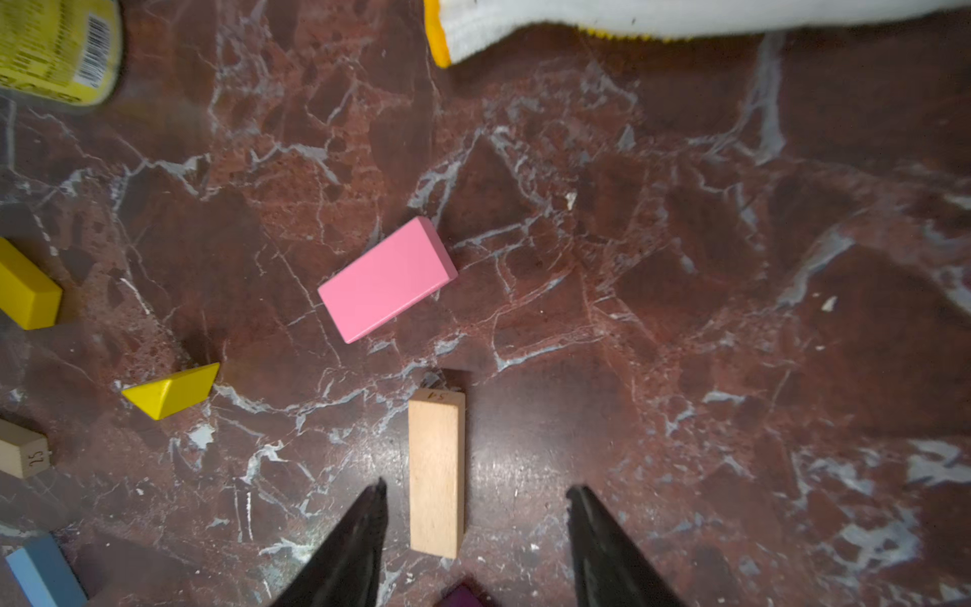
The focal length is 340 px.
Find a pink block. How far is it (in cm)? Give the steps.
Pixel: (406, 268)
Edge pixels: (330, 314), (442, 243)
Size in the image = √((442 − 330)² + (314 − 243)²) = 133 px
Real size ≈ 6.3 cm
Depth = focal length × real size / size in the image = 340 × 6.3 / 133 = 16.1 cm
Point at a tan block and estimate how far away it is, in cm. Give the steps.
Pixel: (436, 407)
Edge pixels: (436, 390), (436, 555)
Size in the image = 555 − 390 = 165 px
Real size ≈ 7.7 cm
Depth = focal length × real size / size in the image = 340 × 7.7 / 165 = 15.9 cm
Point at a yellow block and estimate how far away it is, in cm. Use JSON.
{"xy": [180, 390], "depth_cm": 18.5}
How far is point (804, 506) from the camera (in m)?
0.141
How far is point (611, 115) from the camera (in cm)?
13.6
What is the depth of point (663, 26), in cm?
11.4
